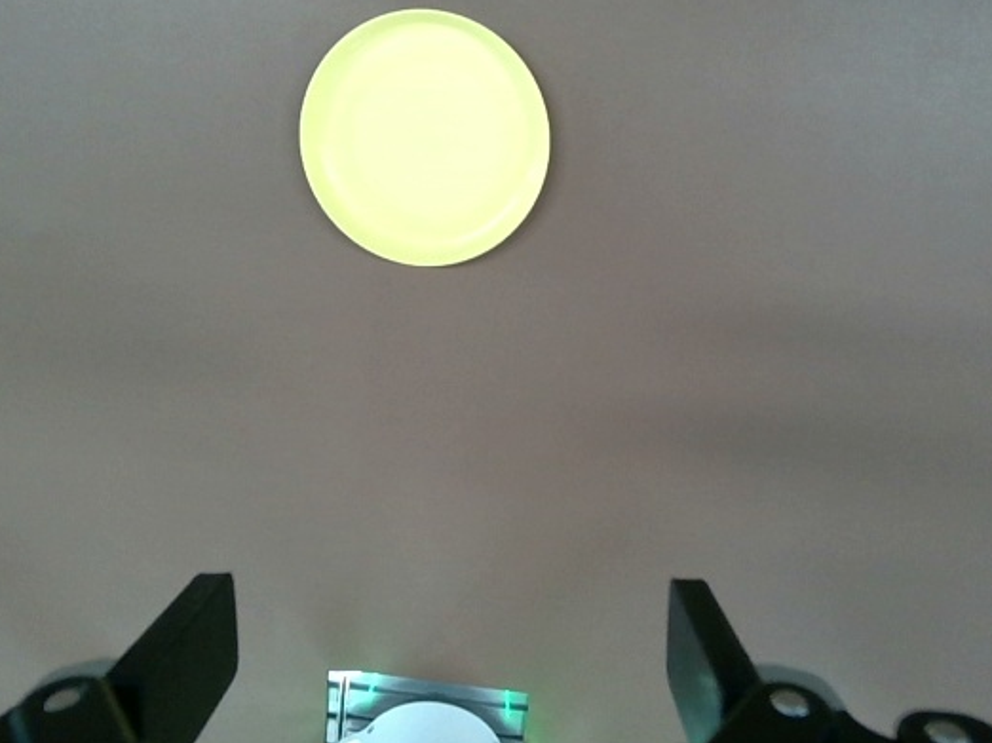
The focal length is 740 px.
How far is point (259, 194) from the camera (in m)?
0.574
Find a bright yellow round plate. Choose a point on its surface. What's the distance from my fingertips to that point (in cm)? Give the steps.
Where the fingertips would meet: pixel (460, 597), depth ~ 16.4 cm
Bright yellow round plate: pixel (424, 126), depth ~ 55.3 cm
Ahead = object depth - fingertip depth = 55.3 - 16.4 = 38.9 cm
Right of the fingertips ~ -5.2 cm
Down from the fingertips ~ -21.3 cm
Distance = sqrt(ahead**2 + right**2 + down**2) = sqrt(38.9**2 + (-5.2)**2 + (-21.3)**2) = 44.7 cm
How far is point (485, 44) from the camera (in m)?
0.532
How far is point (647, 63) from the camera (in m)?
0.539
